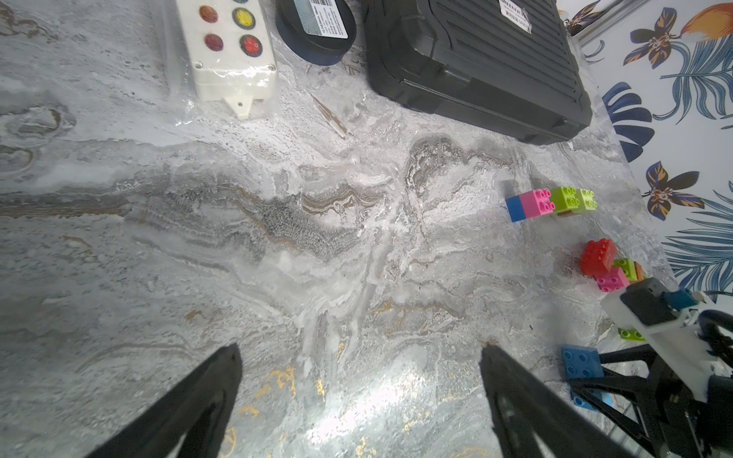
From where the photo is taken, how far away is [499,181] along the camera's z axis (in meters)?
0.36

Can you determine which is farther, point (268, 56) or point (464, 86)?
point (464, 86)

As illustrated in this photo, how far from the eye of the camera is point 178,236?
172 millimetres

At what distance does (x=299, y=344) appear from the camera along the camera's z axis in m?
0.19

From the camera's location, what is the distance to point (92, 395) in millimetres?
139

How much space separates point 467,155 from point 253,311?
30.2cm

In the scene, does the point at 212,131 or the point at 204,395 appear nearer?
the point at 204,395

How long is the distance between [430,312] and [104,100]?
0.30 meters

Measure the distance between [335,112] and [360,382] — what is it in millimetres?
230

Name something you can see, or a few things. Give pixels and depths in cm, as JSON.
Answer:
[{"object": "red brick", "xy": [599, 257], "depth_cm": 38.9}]

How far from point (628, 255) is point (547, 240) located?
27.6 centimetres

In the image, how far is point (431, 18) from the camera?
0.24 meters

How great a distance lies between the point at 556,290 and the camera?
35.9cm

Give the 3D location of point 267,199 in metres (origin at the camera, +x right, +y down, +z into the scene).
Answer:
(-0.075, -0.013, 0.205)

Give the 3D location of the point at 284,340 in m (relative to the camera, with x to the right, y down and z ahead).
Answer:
(-0.056, 0.085, 0.187)

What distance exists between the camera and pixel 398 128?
0.957 ft

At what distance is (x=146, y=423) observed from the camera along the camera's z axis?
60 mm

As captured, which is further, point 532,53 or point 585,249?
point 585,249
